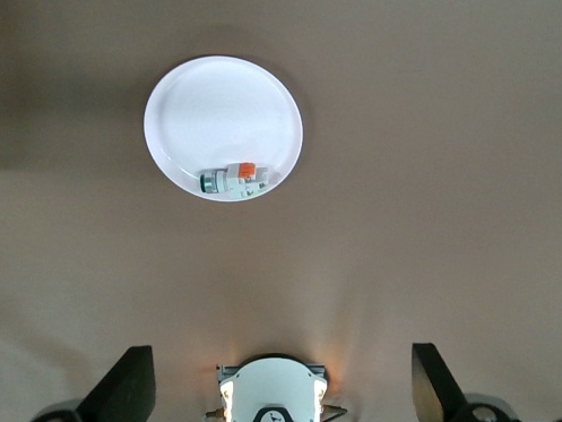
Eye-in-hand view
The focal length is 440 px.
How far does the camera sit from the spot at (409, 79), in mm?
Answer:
about 496 millimetres
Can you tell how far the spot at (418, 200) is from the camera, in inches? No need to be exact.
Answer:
about 23 inches
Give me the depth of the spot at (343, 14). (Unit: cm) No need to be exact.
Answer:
about 46 centimetres
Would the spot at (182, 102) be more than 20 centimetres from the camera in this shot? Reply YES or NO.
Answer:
YES
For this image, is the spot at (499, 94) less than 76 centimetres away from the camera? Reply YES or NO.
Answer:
YES
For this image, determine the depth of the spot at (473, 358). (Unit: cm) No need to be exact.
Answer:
about 77 centimetres
